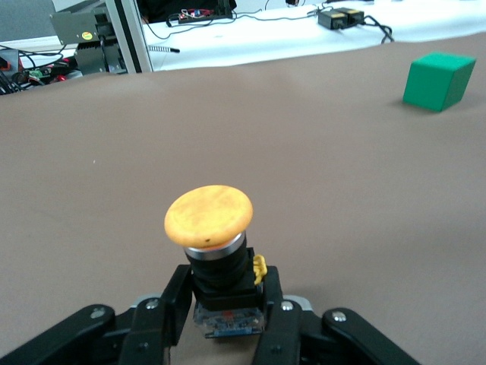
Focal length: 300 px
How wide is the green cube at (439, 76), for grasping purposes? Something like 6.6 cm.
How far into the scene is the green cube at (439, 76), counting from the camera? Its depth is about 32.5 cm.
